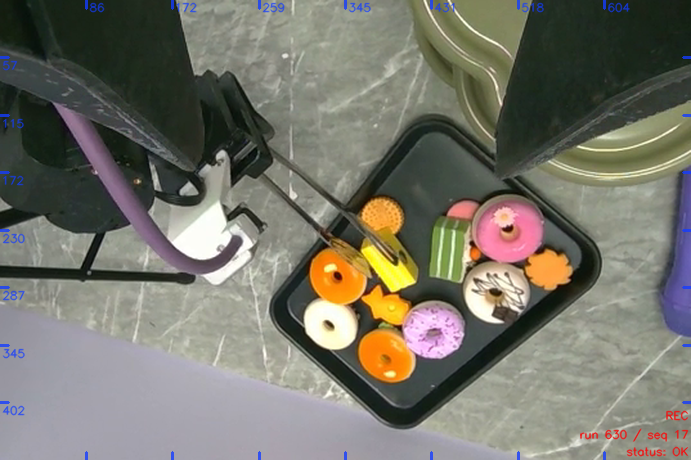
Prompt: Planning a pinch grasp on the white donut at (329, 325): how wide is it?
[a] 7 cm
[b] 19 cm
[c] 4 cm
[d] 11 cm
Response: a

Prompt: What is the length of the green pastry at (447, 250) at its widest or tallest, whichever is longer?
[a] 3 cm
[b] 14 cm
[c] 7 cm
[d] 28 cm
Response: c

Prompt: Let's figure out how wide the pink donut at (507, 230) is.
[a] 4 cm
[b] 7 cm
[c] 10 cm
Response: b

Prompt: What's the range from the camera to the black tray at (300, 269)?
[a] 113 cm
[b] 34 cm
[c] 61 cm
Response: c

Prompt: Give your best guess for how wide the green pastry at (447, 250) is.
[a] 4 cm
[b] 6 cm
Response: a

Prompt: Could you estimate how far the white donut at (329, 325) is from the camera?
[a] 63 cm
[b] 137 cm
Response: a

